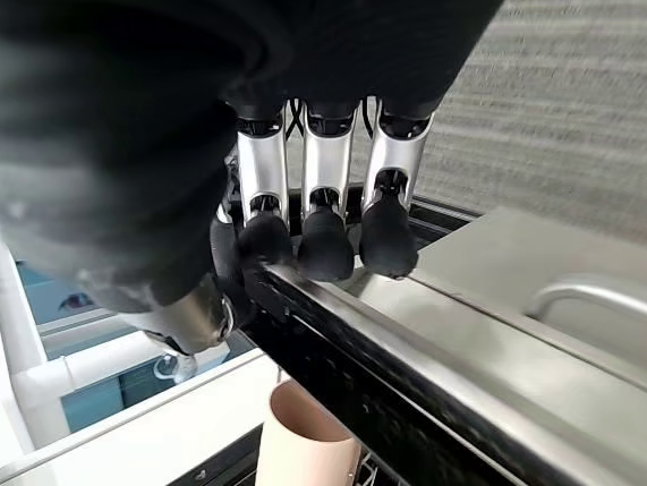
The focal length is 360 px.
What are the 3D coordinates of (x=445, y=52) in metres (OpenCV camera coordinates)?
(0.024, -0.038, 0.075)

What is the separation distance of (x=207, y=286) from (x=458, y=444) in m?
0.08

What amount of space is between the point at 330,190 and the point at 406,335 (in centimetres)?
5.8

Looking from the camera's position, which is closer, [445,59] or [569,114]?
[445,59]

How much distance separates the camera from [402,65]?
0.07m

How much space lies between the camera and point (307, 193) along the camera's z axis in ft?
0.44

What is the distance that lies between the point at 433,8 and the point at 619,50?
0.62m

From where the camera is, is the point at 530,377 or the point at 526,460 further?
the point at 530,377

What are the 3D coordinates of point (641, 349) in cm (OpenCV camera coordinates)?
(14.1, 4.8, 16.9)

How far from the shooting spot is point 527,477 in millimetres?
86

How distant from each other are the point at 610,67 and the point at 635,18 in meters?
0.06

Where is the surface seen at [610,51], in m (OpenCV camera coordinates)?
(0.387, -0.259, 0.519)

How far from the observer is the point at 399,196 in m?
0.13

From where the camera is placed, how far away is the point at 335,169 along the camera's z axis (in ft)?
0.42

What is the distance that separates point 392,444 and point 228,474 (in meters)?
0.36

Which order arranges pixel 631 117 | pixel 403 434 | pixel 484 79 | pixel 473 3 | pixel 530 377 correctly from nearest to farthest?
pixel 473 3 → pixel 403 434 → pixel 530 377 → pixel 631 117 → pixel 484 79

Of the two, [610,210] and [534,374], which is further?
[610,210]

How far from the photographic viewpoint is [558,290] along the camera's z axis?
0.19 meters

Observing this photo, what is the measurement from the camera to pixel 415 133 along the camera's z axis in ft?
0.39

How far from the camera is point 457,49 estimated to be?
0.247ft

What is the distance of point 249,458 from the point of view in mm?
398

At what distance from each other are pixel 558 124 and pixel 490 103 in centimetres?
10.8

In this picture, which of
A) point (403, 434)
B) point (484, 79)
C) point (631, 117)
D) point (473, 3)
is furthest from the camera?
point (484, 79)
